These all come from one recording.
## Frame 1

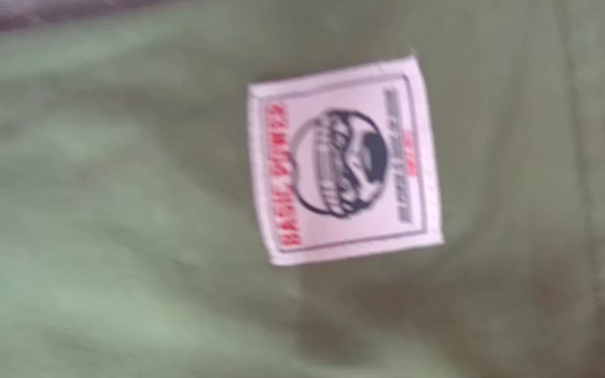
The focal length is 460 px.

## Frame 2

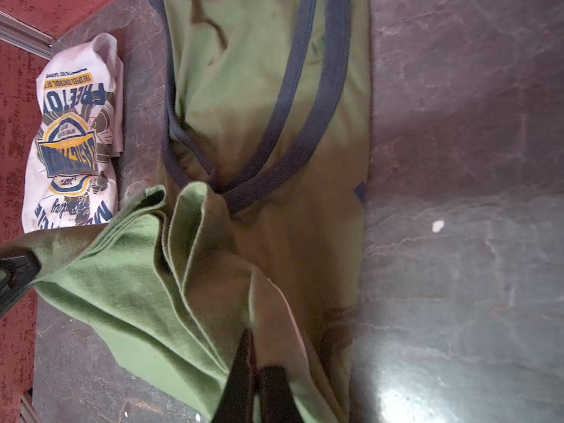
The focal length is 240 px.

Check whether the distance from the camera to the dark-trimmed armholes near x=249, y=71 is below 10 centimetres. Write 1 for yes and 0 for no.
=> 0
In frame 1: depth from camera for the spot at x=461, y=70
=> That's 11 centimetres.
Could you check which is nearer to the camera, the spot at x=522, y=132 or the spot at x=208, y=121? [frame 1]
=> The spot at x=522, y=132 sits closer.
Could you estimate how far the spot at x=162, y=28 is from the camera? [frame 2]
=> Depth: 29 centimetres.
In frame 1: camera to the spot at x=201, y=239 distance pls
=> It's roughly 13 centimetres from the lens.
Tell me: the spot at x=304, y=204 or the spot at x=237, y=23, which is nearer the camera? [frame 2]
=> The spot at x=304, y=204 is closer.
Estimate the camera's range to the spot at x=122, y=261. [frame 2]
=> Looks like 16 centimetres.
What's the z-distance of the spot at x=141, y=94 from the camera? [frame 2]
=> It's 30 centimetres away.
